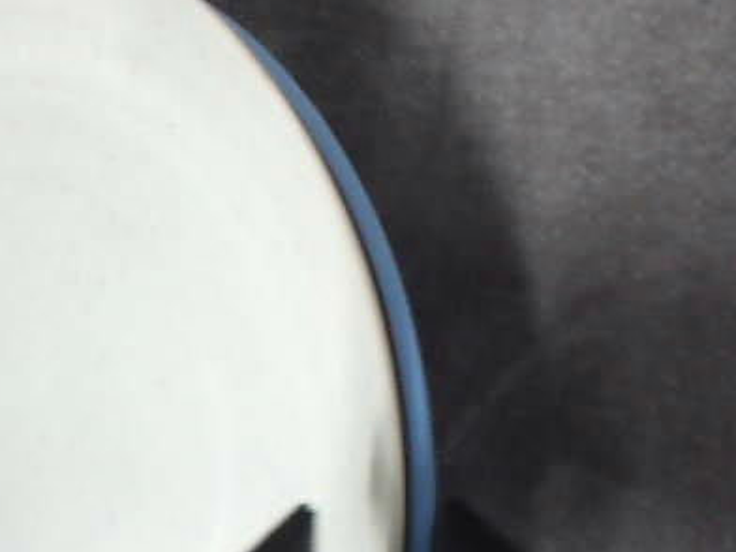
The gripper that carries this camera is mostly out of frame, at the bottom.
Q: How far must the jaws travel forward to reach the level of the white plate at (42, 352), in centimetres?
A: 5.3 cm
Q: Could you work out how far sideways the hand has to go to line up with the white plate at (42, 352), in centimetres?
A: 6.8 cm left
Q: vertical offset, wrist-cam image, gripper line to the white plate at (42, 352)
(Unit: centimetres)
A: 0.6 cm up
